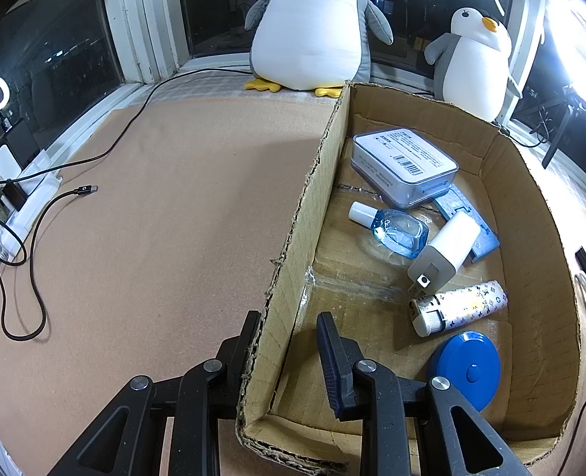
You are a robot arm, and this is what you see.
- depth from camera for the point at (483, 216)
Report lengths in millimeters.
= 173
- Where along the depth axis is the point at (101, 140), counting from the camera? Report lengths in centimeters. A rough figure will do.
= 27
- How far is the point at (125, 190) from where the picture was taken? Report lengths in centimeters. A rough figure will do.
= 20
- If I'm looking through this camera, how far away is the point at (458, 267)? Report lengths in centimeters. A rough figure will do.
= 11
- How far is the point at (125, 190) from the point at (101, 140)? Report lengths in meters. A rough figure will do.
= 0.17
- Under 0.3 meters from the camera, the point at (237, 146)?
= yes
